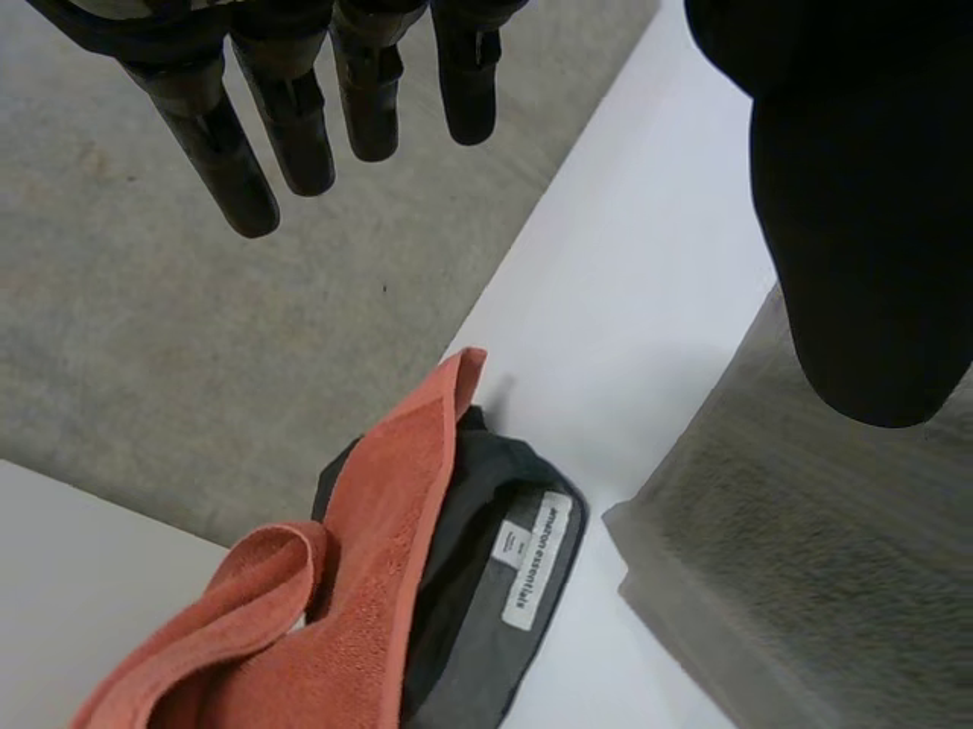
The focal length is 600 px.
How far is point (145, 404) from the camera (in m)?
0.650
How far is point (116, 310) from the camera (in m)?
0.620
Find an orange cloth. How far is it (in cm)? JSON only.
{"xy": [224, 664], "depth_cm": 31.4}
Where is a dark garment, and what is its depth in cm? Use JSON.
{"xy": [467, 661], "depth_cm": 28.4}
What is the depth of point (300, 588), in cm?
36.6
